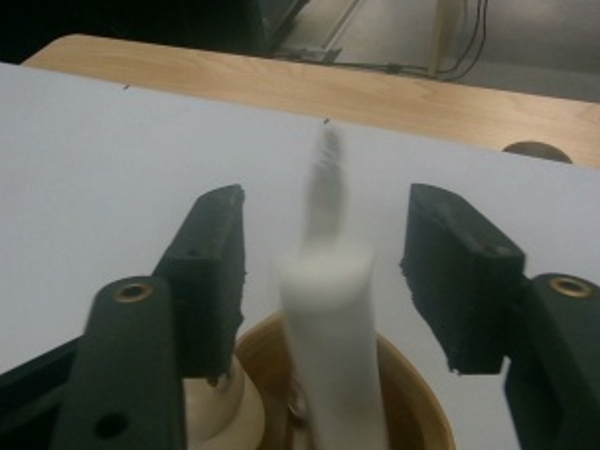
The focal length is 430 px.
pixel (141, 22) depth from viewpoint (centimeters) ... 119.6
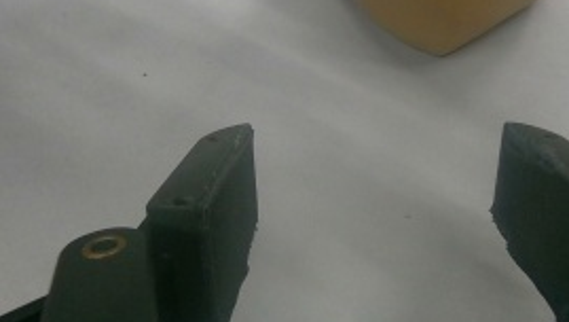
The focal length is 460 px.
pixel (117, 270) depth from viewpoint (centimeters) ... 6.7
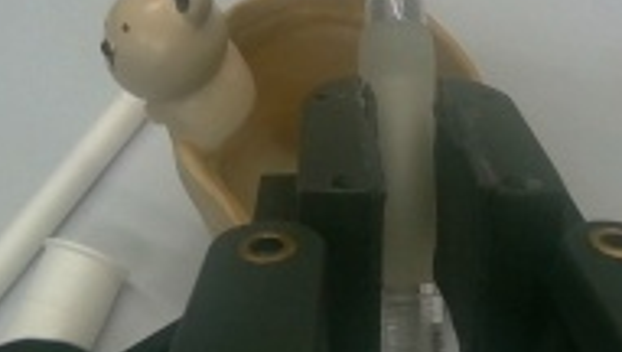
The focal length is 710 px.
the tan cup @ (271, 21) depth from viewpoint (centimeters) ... 17.9
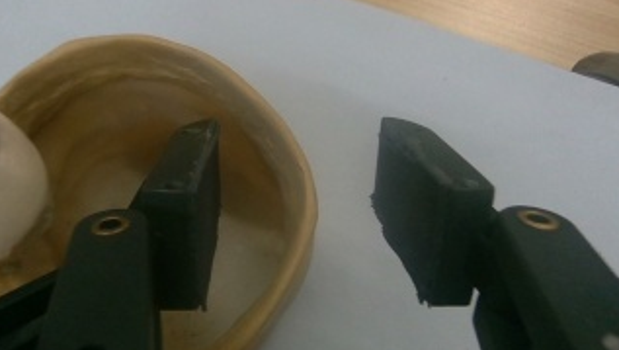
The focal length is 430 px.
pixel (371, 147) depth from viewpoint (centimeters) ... 17.6
